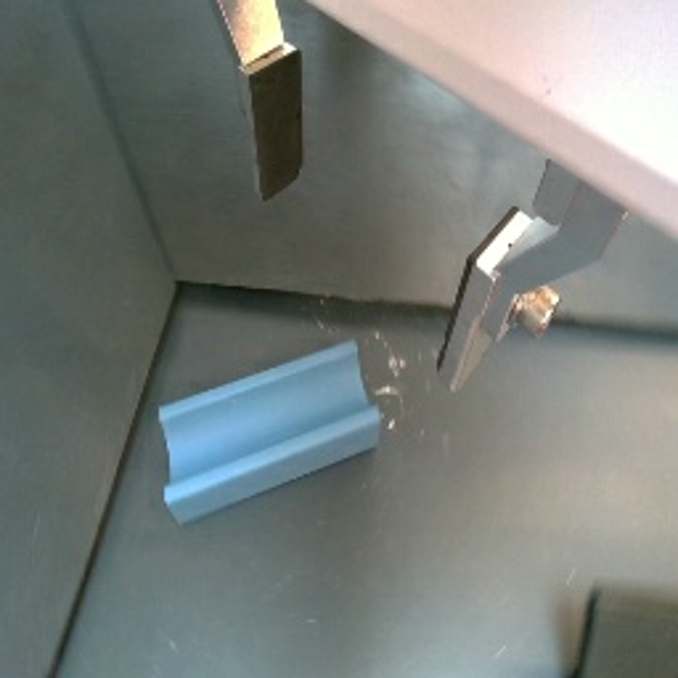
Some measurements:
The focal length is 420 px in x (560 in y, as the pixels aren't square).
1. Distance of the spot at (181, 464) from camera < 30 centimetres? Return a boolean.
True
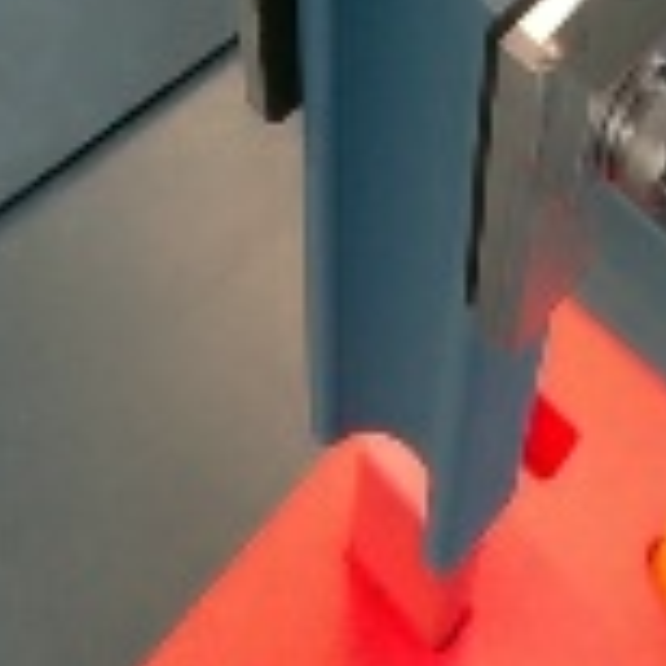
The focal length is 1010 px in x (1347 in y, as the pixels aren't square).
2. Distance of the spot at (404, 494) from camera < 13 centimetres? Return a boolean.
False
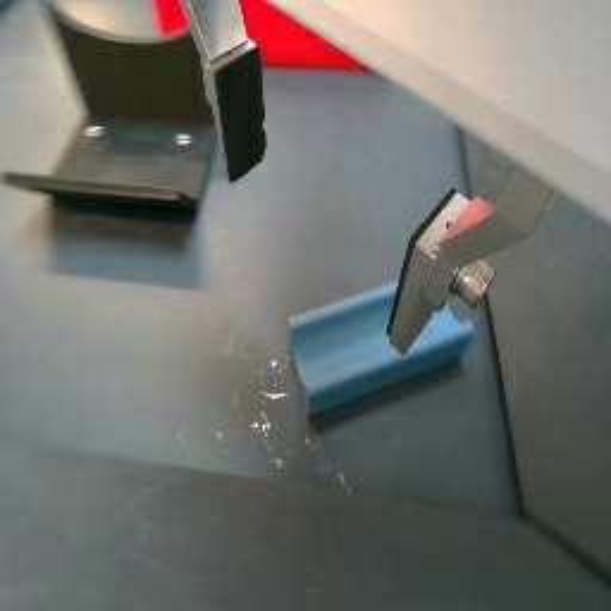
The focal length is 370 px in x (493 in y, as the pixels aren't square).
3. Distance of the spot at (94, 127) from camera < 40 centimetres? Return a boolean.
True
